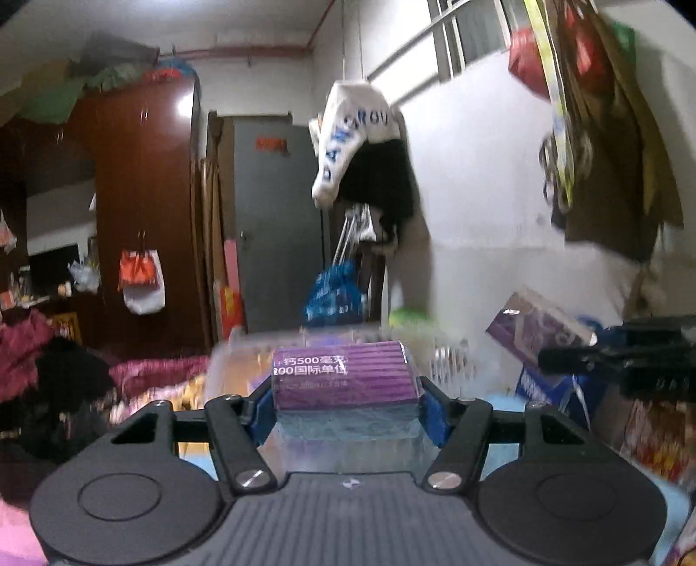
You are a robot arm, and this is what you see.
| lens-to-grey door distance | 2.61 m |
| camera-to-pixel (210, 324) distance | 2.40 m |
| pixel of the white wall | (479, 218) |
